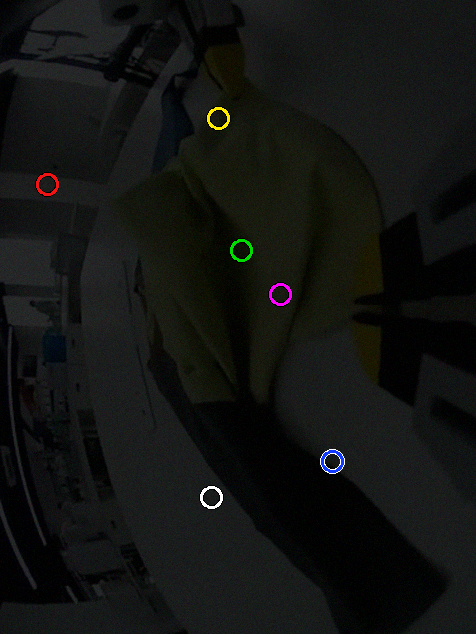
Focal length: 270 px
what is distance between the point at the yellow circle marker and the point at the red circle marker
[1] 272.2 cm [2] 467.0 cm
[2]
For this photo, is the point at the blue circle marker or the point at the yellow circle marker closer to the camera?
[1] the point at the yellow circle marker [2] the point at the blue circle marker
[2]
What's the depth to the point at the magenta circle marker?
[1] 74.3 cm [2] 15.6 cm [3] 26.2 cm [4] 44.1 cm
[2]
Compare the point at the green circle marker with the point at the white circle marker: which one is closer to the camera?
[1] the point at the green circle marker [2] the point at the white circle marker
[1]
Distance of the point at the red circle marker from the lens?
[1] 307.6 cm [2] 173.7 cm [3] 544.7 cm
[1]
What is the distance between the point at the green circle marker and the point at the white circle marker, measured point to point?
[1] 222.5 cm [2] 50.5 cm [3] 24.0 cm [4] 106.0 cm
[3]
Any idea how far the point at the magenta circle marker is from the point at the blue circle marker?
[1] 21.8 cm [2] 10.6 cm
[2]
